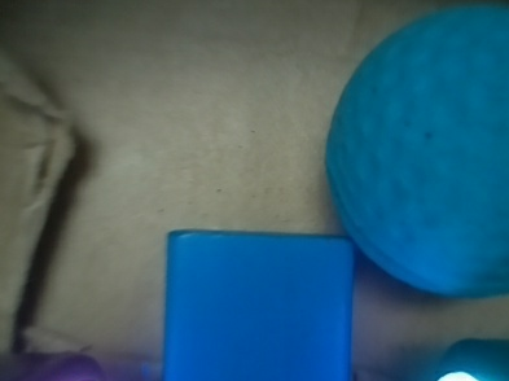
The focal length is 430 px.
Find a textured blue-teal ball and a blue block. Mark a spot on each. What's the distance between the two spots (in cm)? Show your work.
Textured blue-teal ball: at (477, 148), depth ~ 5.0 cm
Blue block: at (257, 368), depth ~ 6.5 cm
Offset across the image ~ 4.1 cm
Depth offset = 6.5 - 5.0 = 1.5 cm
Total distance = sqrt(offset across the image**2 + depth offset**2) = sqrt(4.1**2 + 1.5**2) = 4.4 cm
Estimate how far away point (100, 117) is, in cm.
7.6
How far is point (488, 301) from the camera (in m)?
0.081
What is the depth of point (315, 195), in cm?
7.9
